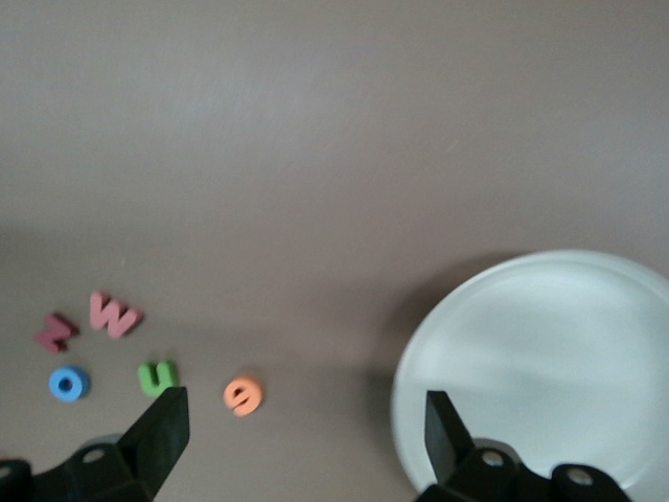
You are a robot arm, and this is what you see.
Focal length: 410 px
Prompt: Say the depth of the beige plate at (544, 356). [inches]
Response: That's 10.6 in.

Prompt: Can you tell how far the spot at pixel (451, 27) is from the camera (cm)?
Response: It's 25.3 cm away.

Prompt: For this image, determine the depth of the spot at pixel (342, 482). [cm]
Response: That's 29.6 cm.

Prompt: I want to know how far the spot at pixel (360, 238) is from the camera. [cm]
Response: Approximately 27.3 cm.

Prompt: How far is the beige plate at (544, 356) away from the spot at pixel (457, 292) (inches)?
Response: Looks like 3.2 in.

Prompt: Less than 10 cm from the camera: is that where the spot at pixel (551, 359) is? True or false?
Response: False.

